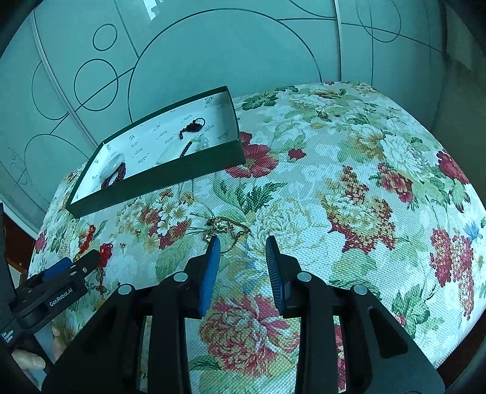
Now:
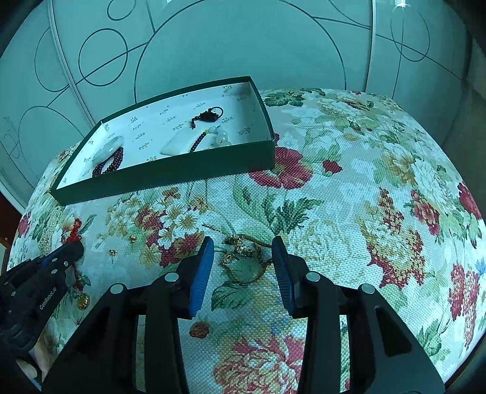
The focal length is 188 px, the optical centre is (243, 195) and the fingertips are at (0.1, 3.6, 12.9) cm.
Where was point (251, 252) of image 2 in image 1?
[225, 229]
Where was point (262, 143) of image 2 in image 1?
[231, 143]
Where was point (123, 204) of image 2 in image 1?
[129, 207]
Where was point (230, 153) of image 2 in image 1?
[208, 155]
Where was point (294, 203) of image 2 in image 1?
[261, 188]
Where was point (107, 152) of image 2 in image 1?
[112, 168]
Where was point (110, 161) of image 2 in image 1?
[115, 175]
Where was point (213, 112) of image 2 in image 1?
[197, 123]
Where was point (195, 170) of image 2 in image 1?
[182, 172]
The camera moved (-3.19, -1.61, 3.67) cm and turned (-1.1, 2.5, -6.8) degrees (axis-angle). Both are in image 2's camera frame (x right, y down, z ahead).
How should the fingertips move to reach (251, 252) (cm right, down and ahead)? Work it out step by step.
In image 1: (225, 229)
Lens distortion: small
Without the rotation = (225, 229) rotated by (1.1, -2.5, 6.8) degrees = (213, 223)
Disparity in x = 213 - 251 = -38 px
Pixels from centre = 213 - 243 = -30 px
Depth = (focal length * move right - pixels from centre * move ahead) / disparity = (188 * (-3.19) - (-30) * 3.67) / (-38) = (-599.72 - (-110.1)) / (-38) = -489.62 / (-38) = 12.9 cm
Right of the camera ~ 0.6 cm
Down from the camera ~ 4.1 cm
Offset = (right, down, depth) - fingertips = (0.6, 4.1, 12.9) - (0.1, 3.6, 12.9) = (0.5, 0.5, 0.0) cm
Would the fingertips close on that exact spot? yes
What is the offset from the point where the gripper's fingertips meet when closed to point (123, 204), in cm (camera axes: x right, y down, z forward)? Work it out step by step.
In image 1: (129, 207)
Lens distortion: large, but it has little effect on this depth
Without the rotation = (129, 207) rotated by (1.1, -2.5, 6.8) degrees = (117, 189)
Disparity in y = 189 - 204 = -15 px
Pixels from centre = 189 - 195 = -6 px
Depth = (focal length * move down - pixels from centre * move ahead) / disparity = (188 * (-1.61) - (-6) * 3.67) / (-15) = (-302.68 - (-22.02)) / (-15) = -280.66 / (-15) = 18.7 cm
Right of the camera ~ -14.0 cm
Down from the camera ~ 1.0 cm
Offset = (right, down, depth) - fingertips = (-14.0, 1.0, 18.7) - (0.1, 3.6, 12.9) = (-14.1, -2.6, 5.8) cm
Would the fingertips close on that exact spot? no
